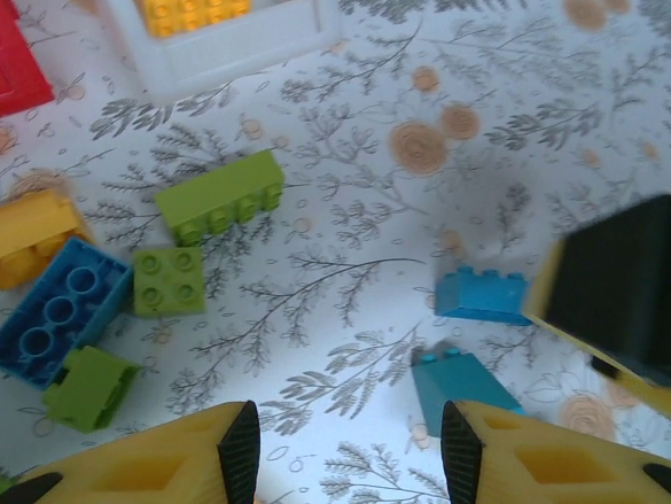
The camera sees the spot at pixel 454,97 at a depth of 315 mm.
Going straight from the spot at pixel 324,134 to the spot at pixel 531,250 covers 155 mm.
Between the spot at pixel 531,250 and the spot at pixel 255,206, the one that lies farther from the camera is the spot at pixel 531,250.
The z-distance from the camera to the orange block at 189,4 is 261 mm.
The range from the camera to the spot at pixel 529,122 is 323 mm.
